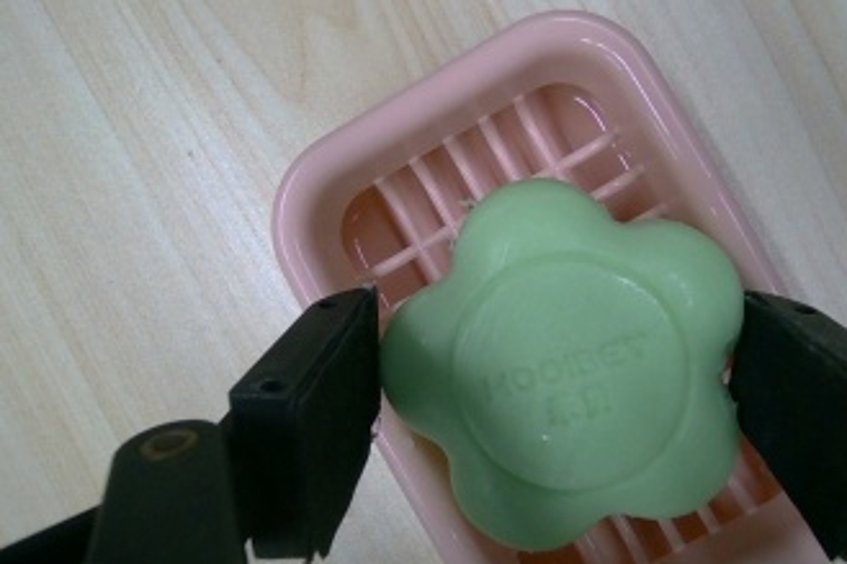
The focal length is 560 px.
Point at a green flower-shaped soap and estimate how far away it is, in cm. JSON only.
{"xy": [552, 354], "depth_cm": 9.1}
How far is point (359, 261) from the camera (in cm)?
12.6
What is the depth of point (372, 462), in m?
0.15
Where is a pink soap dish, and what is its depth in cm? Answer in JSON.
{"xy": [552, 106], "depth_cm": 12.2}
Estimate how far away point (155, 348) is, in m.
0.15
